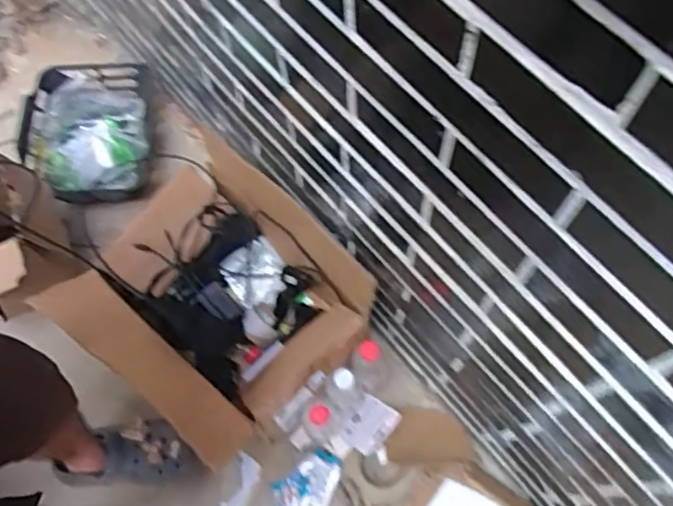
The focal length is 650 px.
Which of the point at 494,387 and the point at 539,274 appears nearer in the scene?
the point at 539,274

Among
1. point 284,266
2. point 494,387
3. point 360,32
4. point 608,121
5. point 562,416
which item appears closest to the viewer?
point 608,121

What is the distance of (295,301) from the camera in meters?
1.274

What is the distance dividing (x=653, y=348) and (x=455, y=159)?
0.715 feet

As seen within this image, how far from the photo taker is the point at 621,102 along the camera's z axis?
1.181 ft

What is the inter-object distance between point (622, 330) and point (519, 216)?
122 mm

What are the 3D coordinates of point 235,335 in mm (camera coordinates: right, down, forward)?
(-194, 159, 1236)

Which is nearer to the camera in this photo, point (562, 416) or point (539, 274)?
point (539, 274)

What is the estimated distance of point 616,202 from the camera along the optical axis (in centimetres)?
41.6

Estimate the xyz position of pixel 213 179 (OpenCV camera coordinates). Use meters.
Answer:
(-0.241, -0.143, 1.260)

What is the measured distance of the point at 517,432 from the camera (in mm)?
919

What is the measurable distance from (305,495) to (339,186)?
24.08 inches

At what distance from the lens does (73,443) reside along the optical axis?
104.8cm

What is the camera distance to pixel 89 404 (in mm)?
1149

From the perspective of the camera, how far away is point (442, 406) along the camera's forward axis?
120.1 cm

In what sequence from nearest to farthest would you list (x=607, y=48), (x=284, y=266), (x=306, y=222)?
(x=607, y=48), (x=306, y=222), (x=284, y=266)

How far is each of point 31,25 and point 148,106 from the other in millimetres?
361

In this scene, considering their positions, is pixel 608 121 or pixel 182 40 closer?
pixel 608 121

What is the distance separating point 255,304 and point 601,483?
712mm

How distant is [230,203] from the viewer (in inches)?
49.83

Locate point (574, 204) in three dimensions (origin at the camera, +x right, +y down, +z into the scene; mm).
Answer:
(170, -34, 459)

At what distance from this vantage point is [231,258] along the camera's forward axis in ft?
4.194
